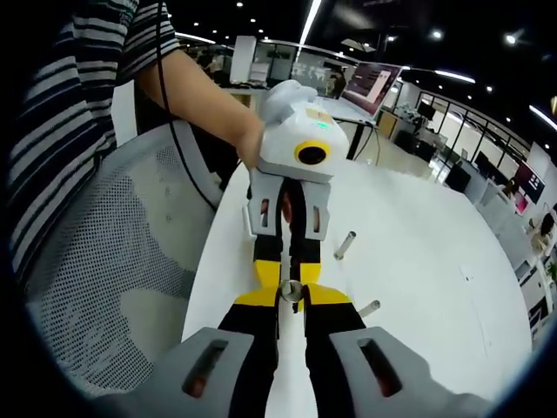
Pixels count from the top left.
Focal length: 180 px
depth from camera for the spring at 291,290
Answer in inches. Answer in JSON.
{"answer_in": 4.7}
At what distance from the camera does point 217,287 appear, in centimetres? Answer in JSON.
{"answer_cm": 21.9}
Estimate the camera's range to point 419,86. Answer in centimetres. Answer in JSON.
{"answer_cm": 385.4}
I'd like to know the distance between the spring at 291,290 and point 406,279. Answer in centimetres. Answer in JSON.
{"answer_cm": 27.2}
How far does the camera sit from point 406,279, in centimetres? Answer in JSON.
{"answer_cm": 26.7}
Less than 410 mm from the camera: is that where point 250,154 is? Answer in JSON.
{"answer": true}
